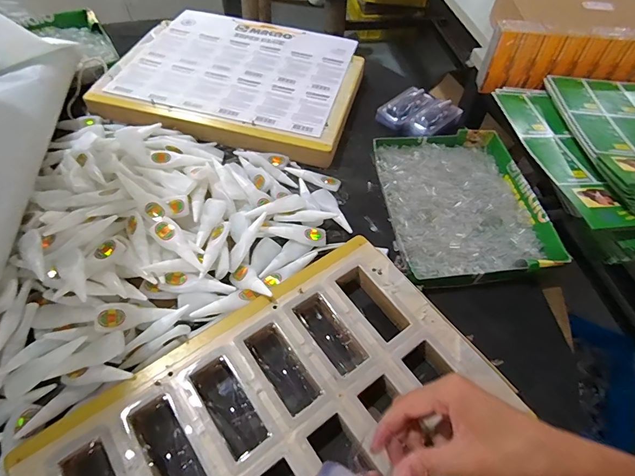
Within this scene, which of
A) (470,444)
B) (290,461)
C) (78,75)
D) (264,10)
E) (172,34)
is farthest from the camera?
(264,10)

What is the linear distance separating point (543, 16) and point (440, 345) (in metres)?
0.79

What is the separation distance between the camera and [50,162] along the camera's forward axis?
0.56 meters

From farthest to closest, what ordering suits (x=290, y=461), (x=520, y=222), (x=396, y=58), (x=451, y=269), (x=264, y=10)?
(x=396, y=58), (x=264, y=10), (x=520, y=222), (x=451, y=269), (x=290, y=461)

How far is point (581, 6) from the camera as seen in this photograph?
0.78 meters

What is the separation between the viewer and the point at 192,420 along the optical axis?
364 mm

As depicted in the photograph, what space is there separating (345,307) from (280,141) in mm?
297

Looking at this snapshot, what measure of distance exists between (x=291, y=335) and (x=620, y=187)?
0.45 m

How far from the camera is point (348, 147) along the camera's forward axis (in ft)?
2.10

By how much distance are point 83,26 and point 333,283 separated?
775 mm

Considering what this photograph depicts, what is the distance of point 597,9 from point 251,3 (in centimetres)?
136.8

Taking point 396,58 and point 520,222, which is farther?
point 396,58

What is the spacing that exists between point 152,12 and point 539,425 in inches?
106.07

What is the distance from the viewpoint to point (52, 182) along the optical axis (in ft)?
1.79

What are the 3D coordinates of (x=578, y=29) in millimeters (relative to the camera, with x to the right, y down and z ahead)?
(557, -446, 814)

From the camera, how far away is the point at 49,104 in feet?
1.88

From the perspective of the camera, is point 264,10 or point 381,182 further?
point 264,10

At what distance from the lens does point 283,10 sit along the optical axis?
2.01 metres

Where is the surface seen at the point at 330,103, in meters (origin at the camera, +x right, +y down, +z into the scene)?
(0.022, -0.225, 0.643)

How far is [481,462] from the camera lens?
10.15 inches

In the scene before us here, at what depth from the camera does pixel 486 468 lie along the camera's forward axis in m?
0.26

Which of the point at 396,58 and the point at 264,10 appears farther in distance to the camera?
the point at 396,58

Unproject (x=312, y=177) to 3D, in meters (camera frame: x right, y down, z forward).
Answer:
(-0.008, -0.092, 0.580)
